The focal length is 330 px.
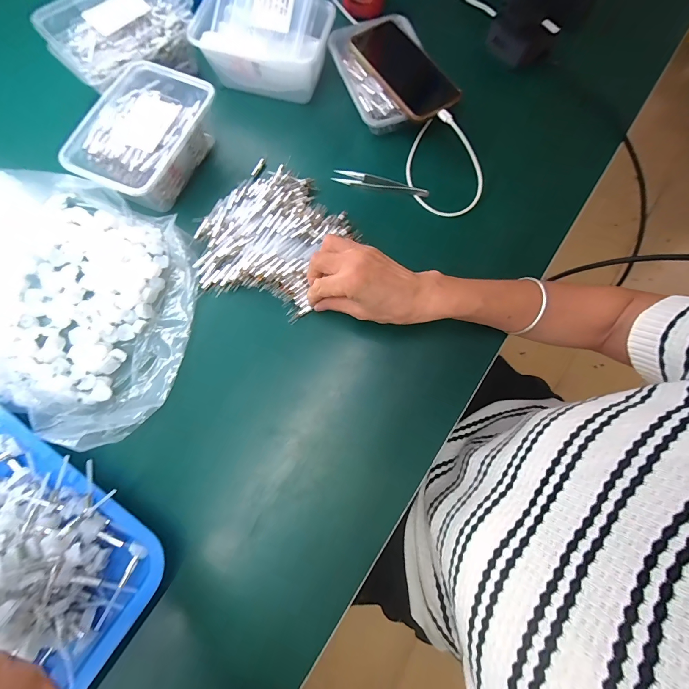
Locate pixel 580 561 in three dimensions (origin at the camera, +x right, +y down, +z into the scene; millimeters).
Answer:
(145, 134, 203)

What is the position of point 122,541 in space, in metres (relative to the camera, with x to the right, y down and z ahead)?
(-0.215, 0.191, 0.319)

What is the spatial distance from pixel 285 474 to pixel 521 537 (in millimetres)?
216

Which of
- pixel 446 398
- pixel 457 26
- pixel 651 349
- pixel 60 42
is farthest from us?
pixel 457 26

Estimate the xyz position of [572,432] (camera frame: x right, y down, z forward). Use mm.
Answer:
(181, 70, 262)

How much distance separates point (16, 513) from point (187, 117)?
0.451 metres

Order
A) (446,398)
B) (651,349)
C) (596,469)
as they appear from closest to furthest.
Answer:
(596,469) < (651,349) < (446,398)

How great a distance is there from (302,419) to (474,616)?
0.218m

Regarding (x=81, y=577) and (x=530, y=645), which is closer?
(x=530, y=645)

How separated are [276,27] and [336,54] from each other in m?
0.086

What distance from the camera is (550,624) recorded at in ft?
0.639

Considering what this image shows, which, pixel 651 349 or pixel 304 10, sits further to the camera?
pixel 304 10

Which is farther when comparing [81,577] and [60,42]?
[60,42]

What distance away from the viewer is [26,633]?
27.8 cm

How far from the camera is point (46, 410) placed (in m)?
0.310

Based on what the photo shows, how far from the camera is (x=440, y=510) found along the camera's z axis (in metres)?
0.344

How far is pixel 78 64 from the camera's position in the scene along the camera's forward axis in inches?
16.17

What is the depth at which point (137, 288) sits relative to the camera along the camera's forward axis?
38.4 cm

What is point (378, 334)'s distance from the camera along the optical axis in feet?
1.241

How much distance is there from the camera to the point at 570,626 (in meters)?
0.187

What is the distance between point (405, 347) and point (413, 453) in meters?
0.116

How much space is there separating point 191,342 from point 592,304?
0.428 metres

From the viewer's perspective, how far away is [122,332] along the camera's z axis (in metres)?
0.376
